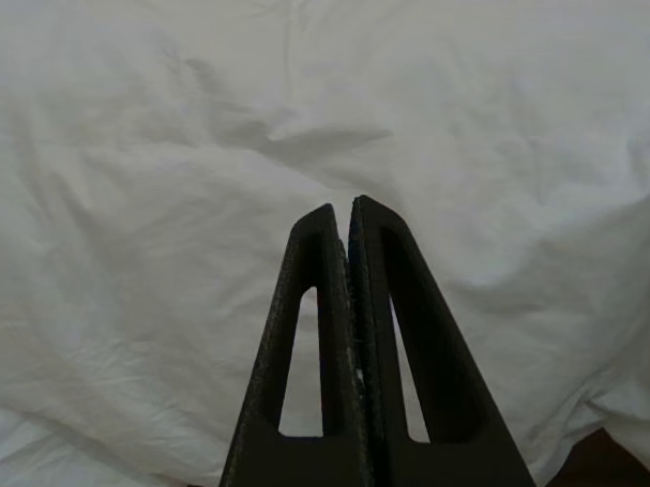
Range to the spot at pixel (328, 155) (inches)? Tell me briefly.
The camera is separated from the spot at pixel (328, 155) by 20.4in.
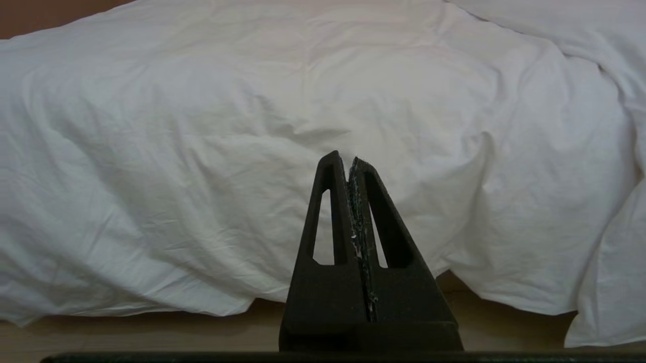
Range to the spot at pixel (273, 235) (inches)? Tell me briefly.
The camera is separated from the spot at pixel (273, 235) by 21.3in.
